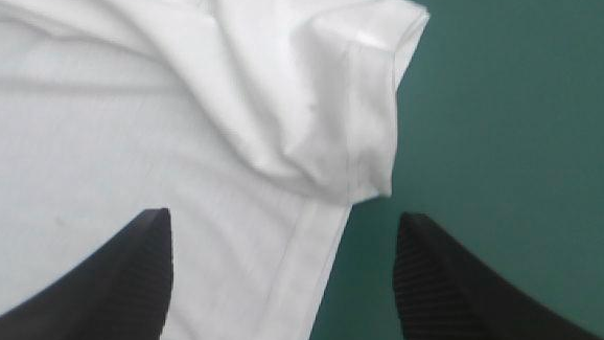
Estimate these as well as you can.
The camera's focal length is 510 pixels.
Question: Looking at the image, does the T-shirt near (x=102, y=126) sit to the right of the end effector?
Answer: No.

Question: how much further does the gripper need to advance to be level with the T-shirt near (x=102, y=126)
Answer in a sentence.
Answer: Ignoring sideways offset, the T-shirt near (x=102, y=126) is ahead of the fingertips along the tool axis by 16.7 cm.

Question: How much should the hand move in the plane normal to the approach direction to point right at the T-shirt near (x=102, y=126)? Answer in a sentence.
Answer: To center the T-shirt near (x=102, y=126) on the tool axis, the gripper moves 10.1 cm to the left and 3.8 cm down.

